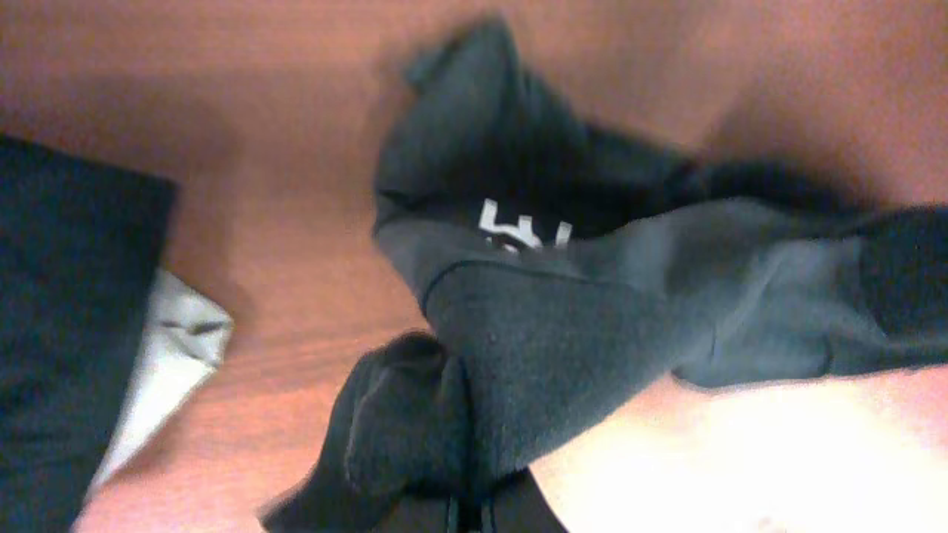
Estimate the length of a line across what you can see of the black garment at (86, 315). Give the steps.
True span ≈ 20.7 cm
Opposite edges: (86, 162), (86, 486)
Span in the image = 486 − 162 = 324 px
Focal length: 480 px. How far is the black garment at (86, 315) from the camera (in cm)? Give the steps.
Distance from the camera = focal length × true span ÷ span in the image = 480 × 20.7 ÷ 324 = 30.7 cm
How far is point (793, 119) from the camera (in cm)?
48.2
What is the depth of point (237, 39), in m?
0.411
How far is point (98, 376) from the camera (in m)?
0.301
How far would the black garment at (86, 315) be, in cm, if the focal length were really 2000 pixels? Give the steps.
Distance from the camera = focal length × true span ÷ span in the image = 2000 × 20.7 ÷ 324 = 127.8 cm
